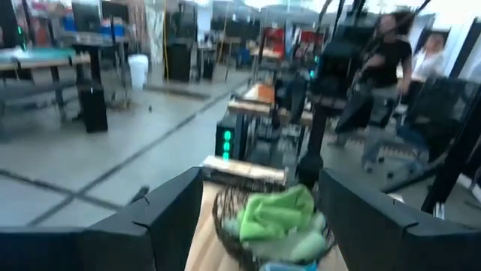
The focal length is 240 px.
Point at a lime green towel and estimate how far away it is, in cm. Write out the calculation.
Location: (276, 214)
Opposite edges: (237, 222), (313, 207)
Size in the image = √((313 - 237)² + (222 - 207)²) = 77 px
Physical size ≈ 19.2 cm
Distance = focal length × physical size / size in the image = 240 × 19.2 / 77 = 59.8 cm
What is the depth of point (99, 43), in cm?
383.5
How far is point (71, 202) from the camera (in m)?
1.990
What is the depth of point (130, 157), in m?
2.722
